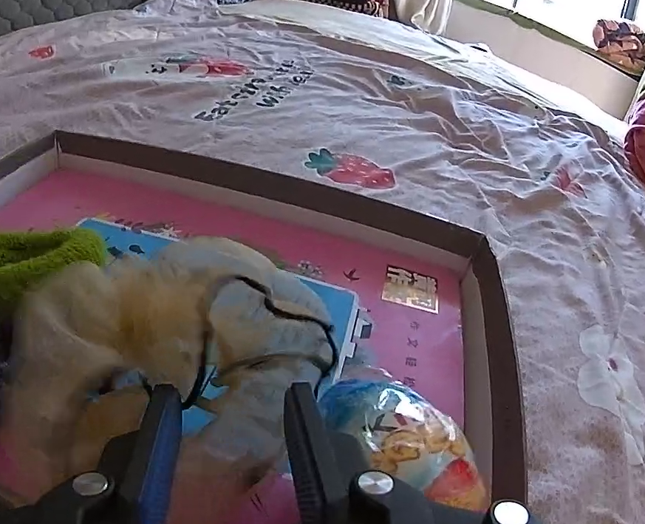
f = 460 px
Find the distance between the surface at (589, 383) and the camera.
Around 22 cm.
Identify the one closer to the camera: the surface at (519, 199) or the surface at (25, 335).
The surface at (25, 335).
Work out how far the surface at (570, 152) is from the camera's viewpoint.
Around 56 cm.
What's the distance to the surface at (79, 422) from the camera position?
Around 9 cm.
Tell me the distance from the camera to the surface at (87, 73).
Around 43 cm.
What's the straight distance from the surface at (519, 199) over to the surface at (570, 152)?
Around 25 cm.
